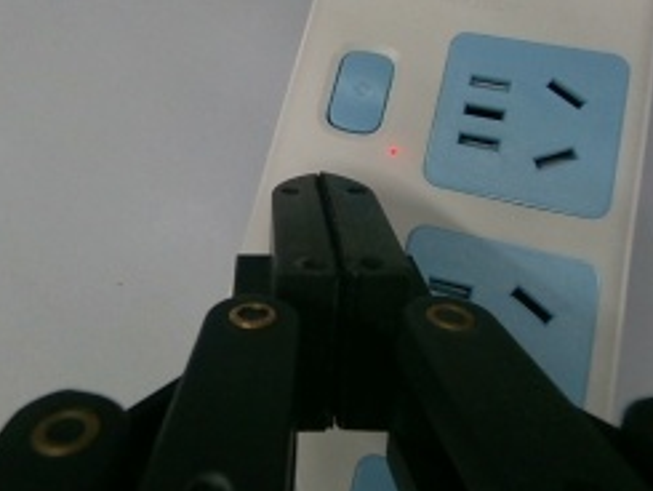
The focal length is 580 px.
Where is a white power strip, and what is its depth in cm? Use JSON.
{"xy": [467, 97], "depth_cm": 11.5}
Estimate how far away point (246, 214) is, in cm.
14.6
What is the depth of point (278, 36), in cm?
15.8
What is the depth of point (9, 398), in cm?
14.5
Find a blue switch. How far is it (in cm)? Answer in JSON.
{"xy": [366, 70], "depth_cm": 12.1}
